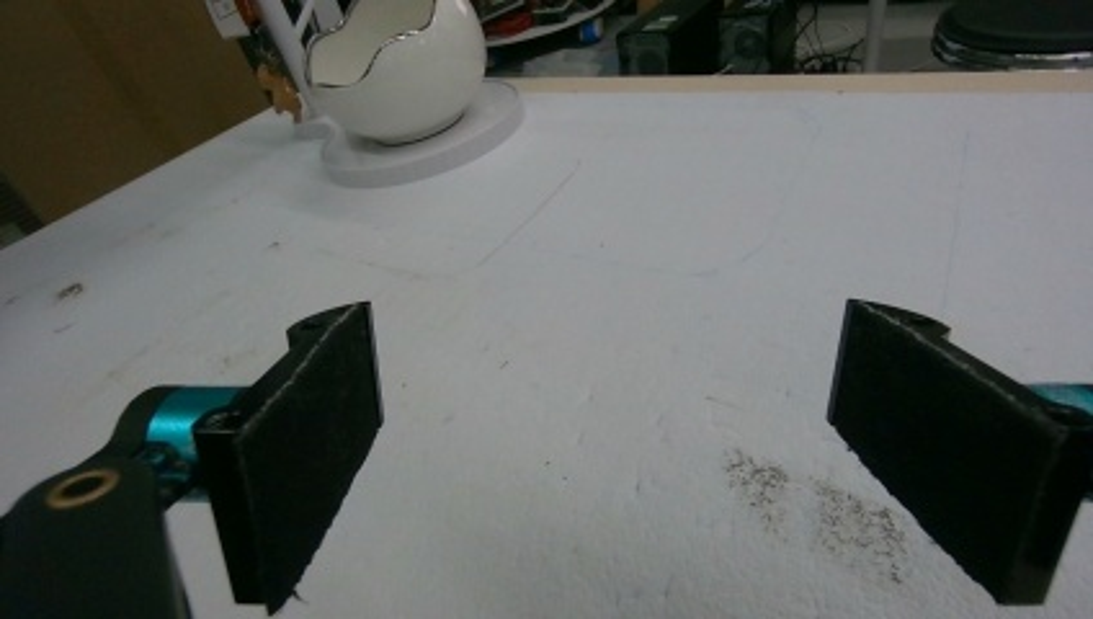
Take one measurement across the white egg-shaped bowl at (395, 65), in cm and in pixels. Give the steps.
Actual size ≈ 13.1 cm
Opposite edges: (308, 72), (483, 72)
Apparent size = 483 − 308 = 175 px
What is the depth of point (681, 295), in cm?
24.1
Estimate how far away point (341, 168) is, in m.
0.41
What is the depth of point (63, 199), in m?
1.52
